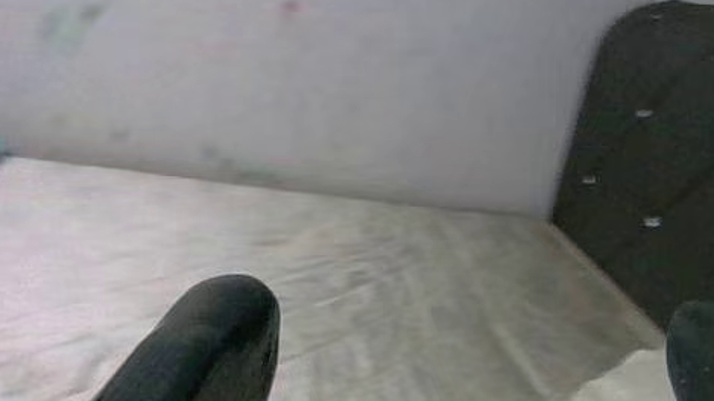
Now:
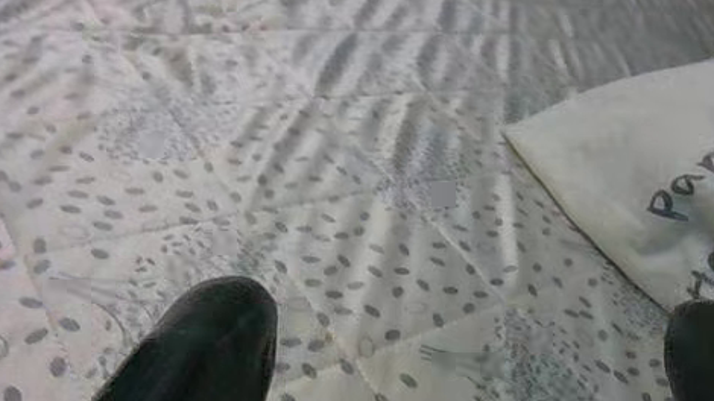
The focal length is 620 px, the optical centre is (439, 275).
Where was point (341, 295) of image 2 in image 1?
out of view
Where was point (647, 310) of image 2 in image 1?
out of view
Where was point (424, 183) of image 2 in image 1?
out of view
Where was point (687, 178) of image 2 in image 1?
out of view
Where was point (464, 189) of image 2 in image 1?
out of view
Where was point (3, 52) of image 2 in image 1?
out of view
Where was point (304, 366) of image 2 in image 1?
out of view
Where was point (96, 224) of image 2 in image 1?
out of view
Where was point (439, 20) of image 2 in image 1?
out of view
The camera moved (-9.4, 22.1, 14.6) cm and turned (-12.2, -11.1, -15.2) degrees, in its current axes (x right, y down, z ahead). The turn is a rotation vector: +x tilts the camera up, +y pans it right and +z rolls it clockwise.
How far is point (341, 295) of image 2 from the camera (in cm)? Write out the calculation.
In image 1: out of view, so can't triangulate
Depth ≈ 29.5 cm
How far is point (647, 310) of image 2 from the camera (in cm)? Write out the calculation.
In image 1: out of view, so can't triangulate
Depth ≈ 36.3 cm
